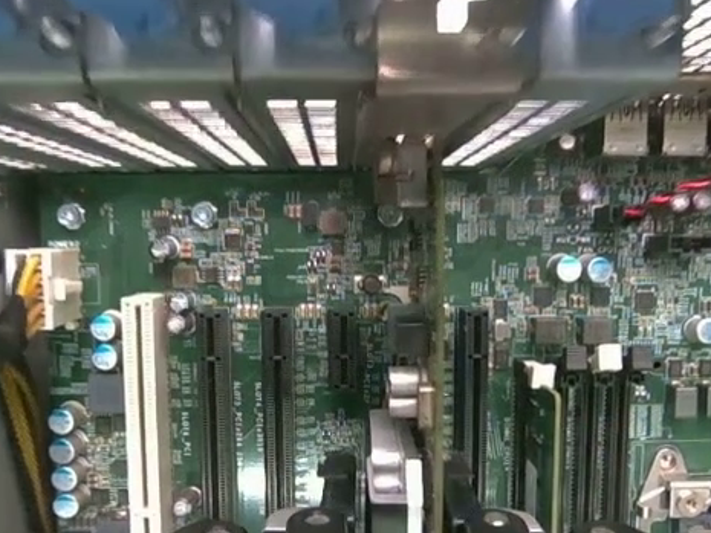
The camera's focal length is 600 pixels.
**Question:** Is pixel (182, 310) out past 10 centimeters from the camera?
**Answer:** yes

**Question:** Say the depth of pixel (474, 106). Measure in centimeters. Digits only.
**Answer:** 9.5

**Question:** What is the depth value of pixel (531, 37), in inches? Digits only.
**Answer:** 3.3

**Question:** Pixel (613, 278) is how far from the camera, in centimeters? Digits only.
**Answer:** 19.5

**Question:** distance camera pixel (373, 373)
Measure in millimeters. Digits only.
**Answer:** 194

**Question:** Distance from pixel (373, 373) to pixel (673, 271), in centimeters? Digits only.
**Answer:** 10.3

